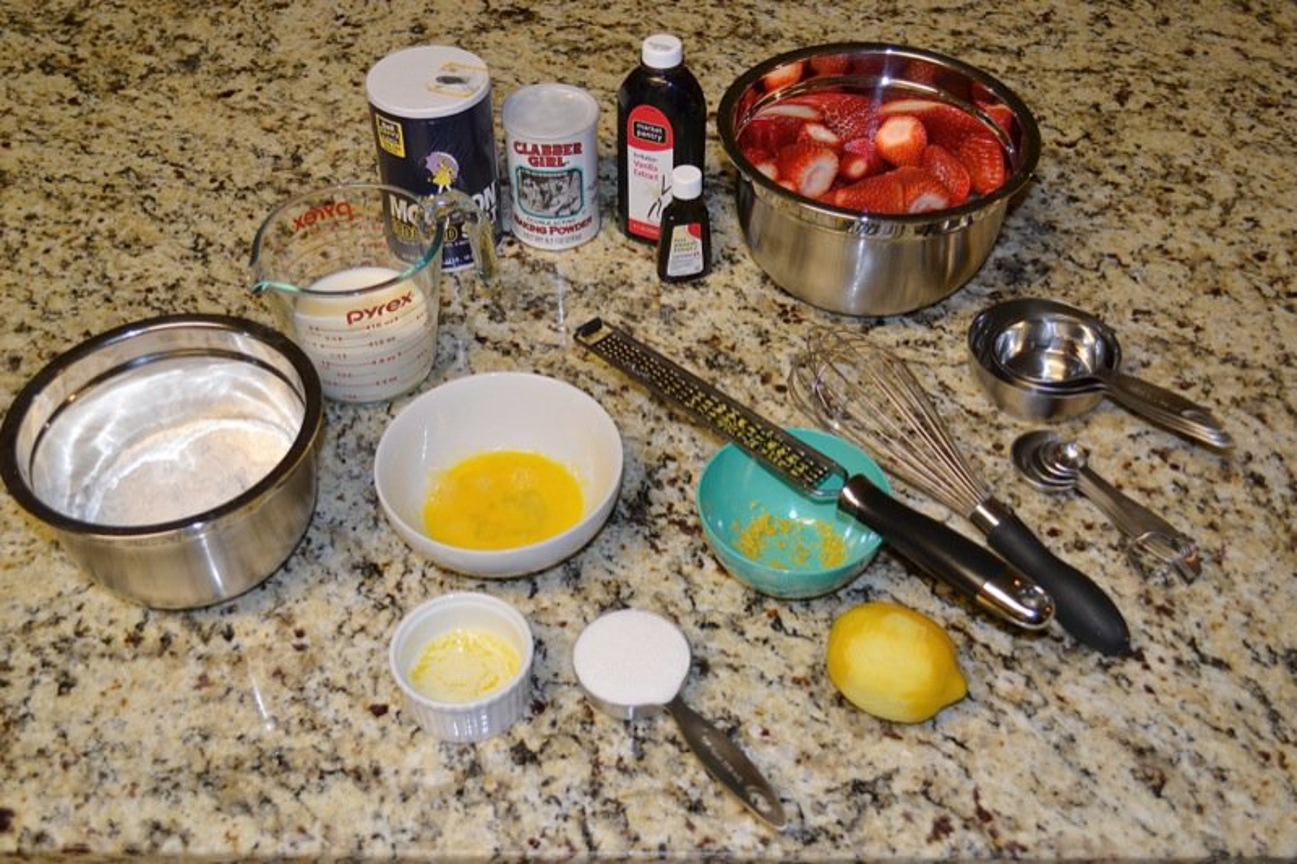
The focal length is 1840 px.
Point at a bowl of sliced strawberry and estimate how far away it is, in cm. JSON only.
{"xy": [873, 172], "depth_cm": 120.0}
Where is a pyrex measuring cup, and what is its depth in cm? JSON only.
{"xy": [365, 281], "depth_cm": 115.6}
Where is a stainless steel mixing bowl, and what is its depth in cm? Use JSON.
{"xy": [869, 240], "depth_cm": 112.4}
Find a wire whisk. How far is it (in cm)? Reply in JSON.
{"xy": [939, 467], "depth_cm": 108.6}
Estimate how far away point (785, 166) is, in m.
1.179
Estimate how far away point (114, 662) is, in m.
1.010
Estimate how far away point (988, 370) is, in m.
1.139
